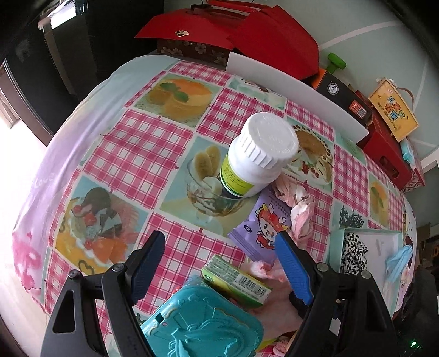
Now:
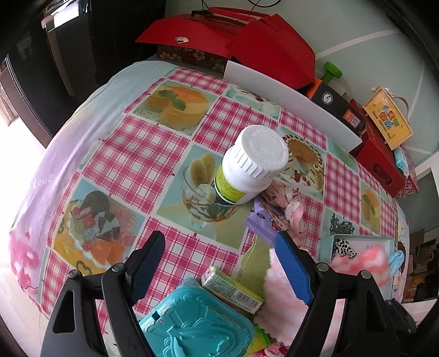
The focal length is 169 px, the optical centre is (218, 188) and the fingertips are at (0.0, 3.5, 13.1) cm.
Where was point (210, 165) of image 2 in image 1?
[214, 157]
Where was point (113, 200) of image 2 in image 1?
[115, 196]
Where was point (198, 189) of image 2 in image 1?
[203, 182]
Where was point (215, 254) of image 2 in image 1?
[222, 250]
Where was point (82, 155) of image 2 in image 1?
[83, 152]
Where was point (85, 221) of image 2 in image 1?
[86, 219]
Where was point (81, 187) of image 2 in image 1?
[82, 184]
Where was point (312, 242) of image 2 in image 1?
[321, 236]
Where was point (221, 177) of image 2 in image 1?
[227, 169]
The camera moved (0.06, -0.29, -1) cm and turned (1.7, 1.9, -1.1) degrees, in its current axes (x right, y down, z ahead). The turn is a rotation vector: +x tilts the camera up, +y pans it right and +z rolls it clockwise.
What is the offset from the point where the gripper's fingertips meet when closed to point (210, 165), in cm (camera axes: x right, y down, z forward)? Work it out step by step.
Match in image 1: (214, 157)
Lens distortion: small
Corrected for the turn = (214, 157) rotated by (-1.7, -1.9, 1.1) degrees = (209, 162)
Disparity in y = 162 − 165 = -3 px, too small to triangulate
Estimated depth ≈ 23.8 cm
Right of the camera ≈ -1.2 cm
Down from the camera ≈ -3.4 cm
Offset = (right, down, depth) − fingertips = (-1.2, -3.4, 23.8) − (0.0, 3.5, 13.1) = (-1.2, -6.9, 10.7) cm
Would the fingertips close on that exact spot? no
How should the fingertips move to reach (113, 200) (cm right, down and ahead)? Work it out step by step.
Match in image 1: (115, 196)
Lens distortion: too large to triangulate
Estimated depth ≈ 18.8 cm
Right of the camera ≈ -13.6 cm
Down from the camera ≈ 1.4 cm
Offset = (right, down, depth) − fingertips = (-13.6, 1.4, 18.8) − (0.0, 3.5, 13.1) = (-13.6, -2.1, 5.7) cm
Would the fingertips close on that exact spot? no
